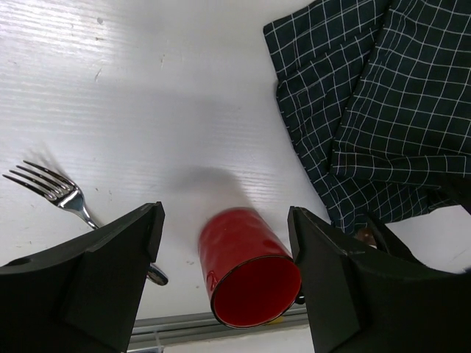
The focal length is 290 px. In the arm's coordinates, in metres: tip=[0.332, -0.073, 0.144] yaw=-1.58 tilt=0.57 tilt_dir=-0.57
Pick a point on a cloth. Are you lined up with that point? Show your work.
Cloth: pixel (321, 45)
Where the gripper would land: (182, 141)
Gap right in the image ≈ 0.130 m
Gap up in the image ≈ 0.082 m
Image right, in the arm's axes = (cos(yaw), sin(yaw)) = (cos(-1.58), sin(-1.58)) = (-0.009, -1.000)
Image up, in the arm's axes = (-sin(yaw), cos(yaw)) = (1.000, -0.009)
Move = gap right · image right + gap up · image up = 0.130 · (-0.009, -1.000) + 0.082 · (1.000, -0.009) = (0.081, -0.131) m
New position = tip + move = (0.332, -0.073) + (0.081, -0.131) = (0.413, -0.204) m
Distance to move = √(0.081² + (-0.131)²) = 0.154 m
Lined up (within 0.02 m)? 0.154 ≥ 0.02, so no
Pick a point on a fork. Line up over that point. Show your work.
Fork: pixel (57, 189)
Where the gripper would land: (182, 141)
Gap right in the image ≈ -0.110 m
Gap up in the image ≈ -0.034 m
Image right, in the arm's axes = (cos(yaw), sin(yaw)) = (cos(-1.58), sin(-1.58)) = (-0.009, -1.000)
Image up, in the arm's axes = (-sin(yaw), cos(yaw)) = (1.000, -0.009)
Move = gap right · image right + gap up · image up = -0.110 · (-0.009, -1.000) + (-0.034) · (1.000, -0.009) = (-0.033, 0.110) m
New position = tip + move = (0.332, -0.073) + (-0.033, 0.110) = (0.299, 0.037) m
Distance to move = √((-0.033)² + 0.110²) = 0.115 m
Already lined up (within 0.02 m)? 0.115 ≥ 0.02, so no
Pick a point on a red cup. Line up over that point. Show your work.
Red cup: pixel (252, 276)
Where the gripper would land: (182, 141)
Gap right in the image ≈ 0.063 m
Gap up in the image ≈ -0.151 m
Image right, in the arm's axes = (cos(yaw), sin(yaw)) = (cos(-1.58), sin(-1.58)) = (-0.009, -1.000)
Image up, in the arm's axes = (-sin(yaw), cos(yaw)) = (1.000, -0.009)
Move = gap right · image right + gap up · image up = 0.063 · (-0.009, -1.000) + (-0.151) · (1.000, -0.009) = (-0.152, -0.062) m
New position = tip + move = (0.332, -0.073) + (-0.152, -0.062) = (0.180, -0.135) m
Distance to move = √((-0.152)² + (-0.062)²) = 0.164 m
Already lined up (within 0.02 m)? 0.164 ≥ 0.02, so no
